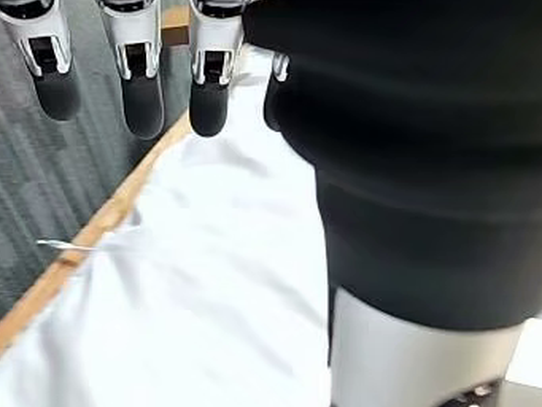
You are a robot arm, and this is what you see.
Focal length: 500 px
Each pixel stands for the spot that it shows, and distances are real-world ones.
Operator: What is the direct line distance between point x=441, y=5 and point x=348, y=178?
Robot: about 2 centimetres
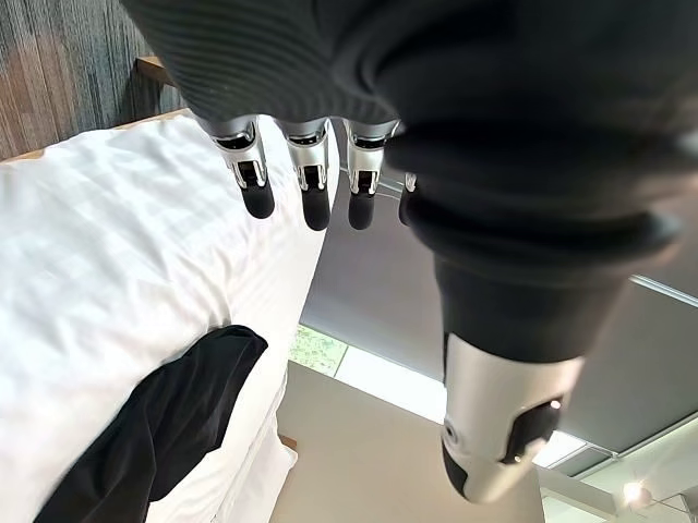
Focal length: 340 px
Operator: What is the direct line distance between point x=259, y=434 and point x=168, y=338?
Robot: about 73 centimetres
